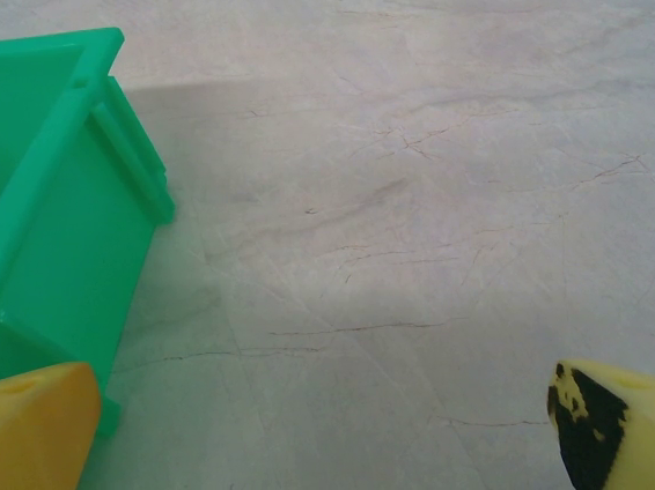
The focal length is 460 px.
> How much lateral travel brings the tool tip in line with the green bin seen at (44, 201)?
Left: 77 millimetres
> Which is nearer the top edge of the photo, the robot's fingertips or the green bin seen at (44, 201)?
The green bin seen at (44, 201)
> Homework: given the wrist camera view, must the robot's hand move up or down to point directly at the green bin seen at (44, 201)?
Up
